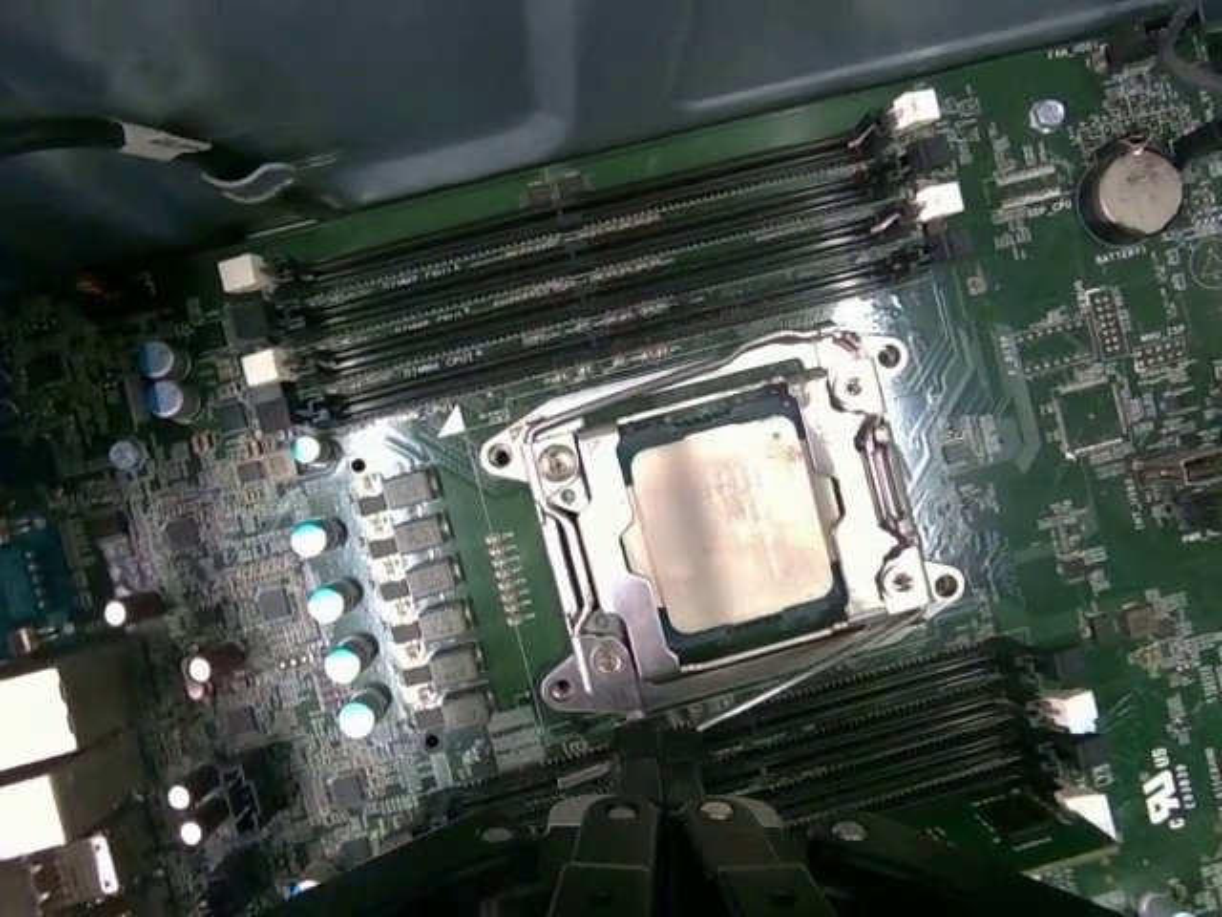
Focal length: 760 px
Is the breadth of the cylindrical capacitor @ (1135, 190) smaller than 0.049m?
Yes

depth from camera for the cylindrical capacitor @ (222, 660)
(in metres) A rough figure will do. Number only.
0.17

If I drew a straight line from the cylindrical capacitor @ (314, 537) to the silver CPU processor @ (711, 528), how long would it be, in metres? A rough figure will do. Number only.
0.09

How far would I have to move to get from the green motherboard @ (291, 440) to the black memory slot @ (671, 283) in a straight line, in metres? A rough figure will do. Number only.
0.10

